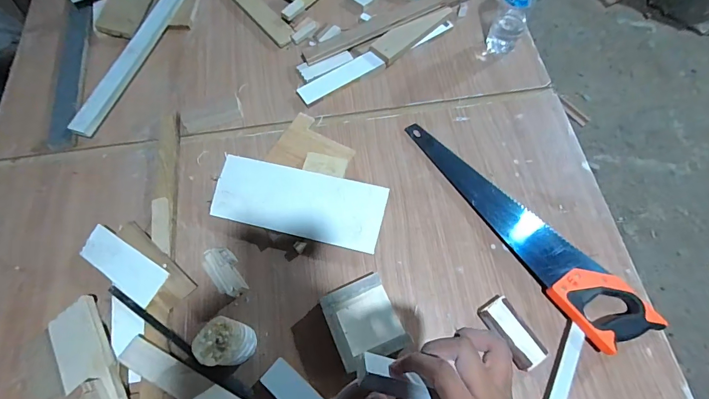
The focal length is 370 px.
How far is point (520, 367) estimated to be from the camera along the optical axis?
22.67 inches

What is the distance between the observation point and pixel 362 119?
0.785 m

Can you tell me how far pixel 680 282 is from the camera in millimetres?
1381

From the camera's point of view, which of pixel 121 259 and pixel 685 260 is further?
pixel 685 260

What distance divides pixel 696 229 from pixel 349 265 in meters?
1.558

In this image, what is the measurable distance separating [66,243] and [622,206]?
178.7 centimetres

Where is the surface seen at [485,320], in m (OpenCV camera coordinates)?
(0.212, 0.197, 0.609)

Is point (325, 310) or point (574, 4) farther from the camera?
point (574, 4)

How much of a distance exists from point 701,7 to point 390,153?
212.5cm

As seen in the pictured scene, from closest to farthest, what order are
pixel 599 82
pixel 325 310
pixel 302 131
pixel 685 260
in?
pixel 325 310
pixel 302 131
pixel 685 260
pixel 599 82

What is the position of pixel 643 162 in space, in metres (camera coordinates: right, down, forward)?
(1.206, -0.156, 1.582)

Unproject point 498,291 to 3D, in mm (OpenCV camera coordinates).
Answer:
(245, 157, 640)

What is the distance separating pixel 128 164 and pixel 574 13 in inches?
90.00

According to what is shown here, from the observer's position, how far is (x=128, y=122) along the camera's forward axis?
78.2 cm

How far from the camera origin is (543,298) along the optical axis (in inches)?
24.89

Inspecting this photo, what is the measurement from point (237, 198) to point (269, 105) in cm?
23.7

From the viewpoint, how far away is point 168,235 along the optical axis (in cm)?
67.6

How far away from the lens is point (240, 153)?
30.07 inches

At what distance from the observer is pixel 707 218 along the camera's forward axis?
148.0cm

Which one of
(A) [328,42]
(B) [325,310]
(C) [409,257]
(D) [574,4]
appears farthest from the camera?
(D) [574,4]

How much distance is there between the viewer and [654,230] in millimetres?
1456

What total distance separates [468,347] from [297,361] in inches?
14.96

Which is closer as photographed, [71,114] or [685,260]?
[71,114]
